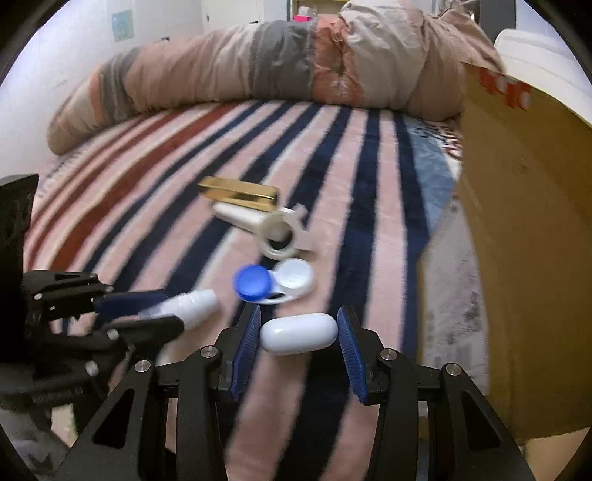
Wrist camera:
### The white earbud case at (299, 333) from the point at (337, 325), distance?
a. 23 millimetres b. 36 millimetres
a.

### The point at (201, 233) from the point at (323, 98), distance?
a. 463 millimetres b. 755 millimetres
a.

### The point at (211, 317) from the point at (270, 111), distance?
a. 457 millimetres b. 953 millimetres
a.

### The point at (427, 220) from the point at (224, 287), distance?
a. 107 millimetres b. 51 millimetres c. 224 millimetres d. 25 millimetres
c.

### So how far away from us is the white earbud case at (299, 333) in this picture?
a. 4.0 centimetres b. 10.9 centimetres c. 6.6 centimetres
b.

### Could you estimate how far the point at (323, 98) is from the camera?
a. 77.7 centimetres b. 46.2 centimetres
b.

